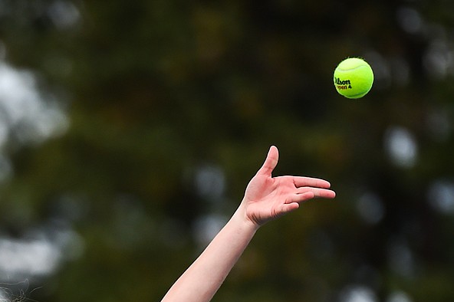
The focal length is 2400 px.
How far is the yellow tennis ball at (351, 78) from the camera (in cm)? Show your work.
Edge pixels: (353, 57), (353, 99)
Actual size ≈ 16.0 cm
Apparent size = 99 − 57 = 42 px
Distance from the camera = focal length × actual size ÷ apparent size = 2400 × 16.0 ÷ 42 = 914.3 cm
